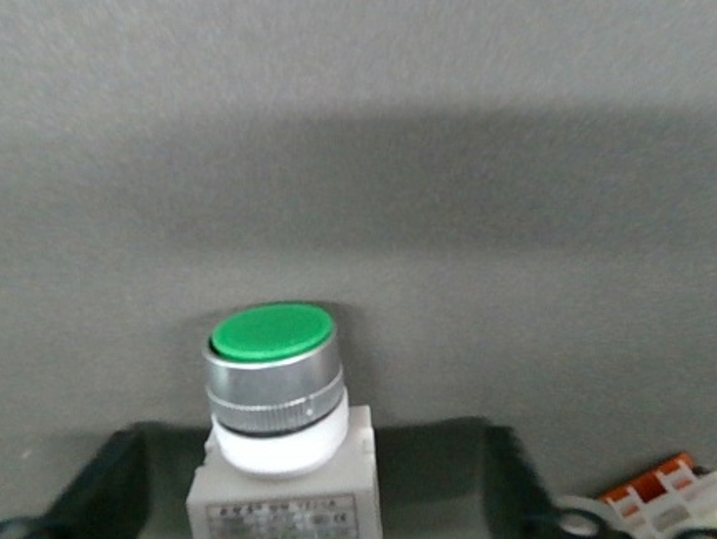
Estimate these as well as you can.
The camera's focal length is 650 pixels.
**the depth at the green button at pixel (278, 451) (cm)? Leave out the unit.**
12.7

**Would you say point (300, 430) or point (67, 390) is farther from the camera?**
point (67, 390)

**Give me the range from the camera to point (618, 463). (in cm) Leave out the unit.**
15.7

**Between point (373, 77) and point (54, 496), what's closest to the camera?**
point (373, 77)

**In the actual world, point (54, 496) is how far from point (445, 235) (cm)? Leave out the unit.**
11.3

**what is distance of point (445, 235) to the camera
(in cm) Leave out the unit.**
13.8

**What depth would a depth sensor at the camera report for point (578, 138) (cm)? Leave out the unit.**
13.2

